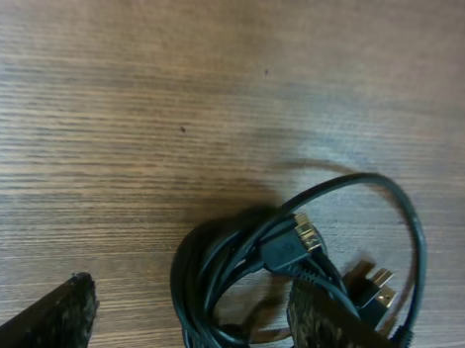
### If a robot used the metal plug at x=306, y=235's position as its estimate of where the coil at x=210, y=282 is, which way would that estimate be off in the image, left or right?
right

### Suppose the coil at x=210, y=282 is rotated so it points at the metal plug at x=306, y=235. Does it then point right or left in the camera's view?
right

